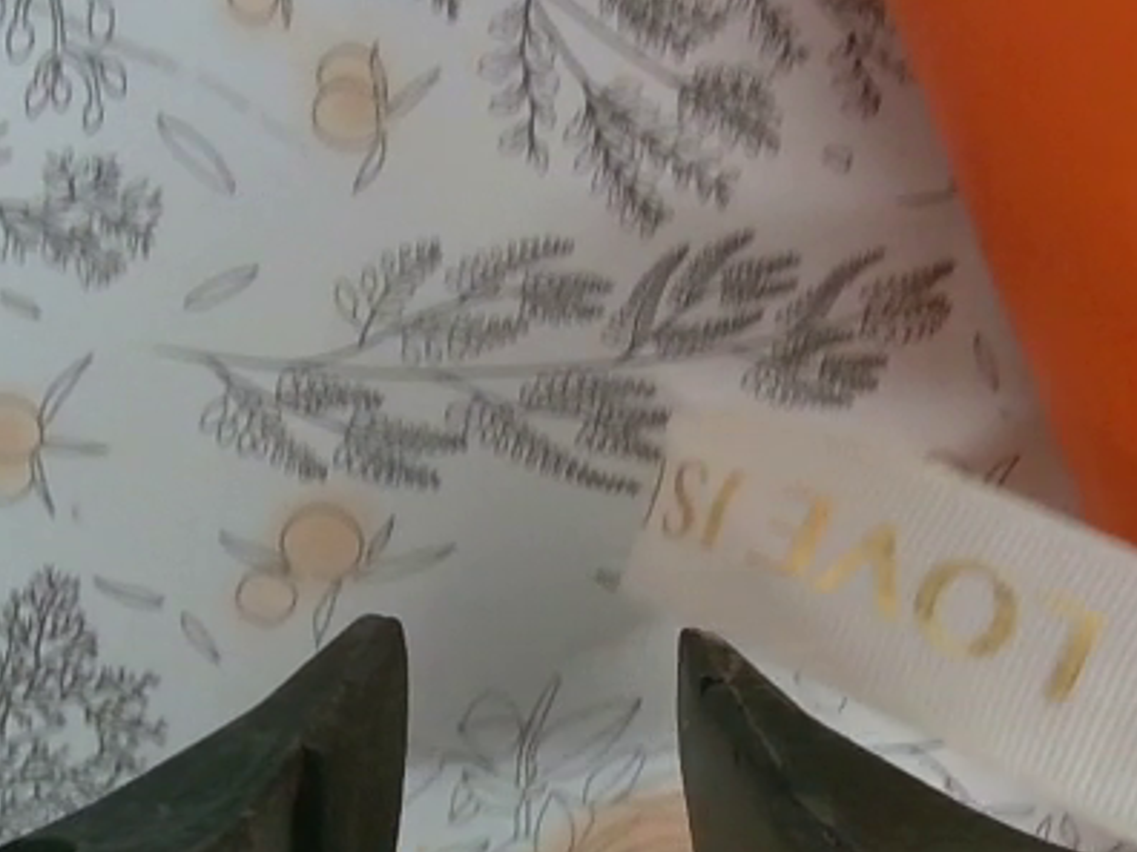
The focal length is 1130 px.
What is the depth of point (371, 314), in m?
0.159
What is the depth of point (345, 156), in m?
0.157
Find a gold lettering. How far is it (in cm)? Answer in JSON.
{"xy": [937, 580], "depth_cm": 11.8}
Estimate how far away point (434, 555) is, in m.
0.162
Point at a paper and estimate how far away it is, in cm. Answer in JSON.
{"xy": [190, 242], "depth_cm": 15.7}
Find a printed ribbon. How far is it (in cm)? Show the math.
Position in the image: (1066, 658)
Edge pixels: (995, 766), (1098, 535)
Size in the image = √((1098 - 995)² + (766 - 535)²) = 253 px
Actual size ≈ 2.5 cm
Depth = focal length × actual size / size in the image = 1130 × 2.5 / 253 = 11.2 cm
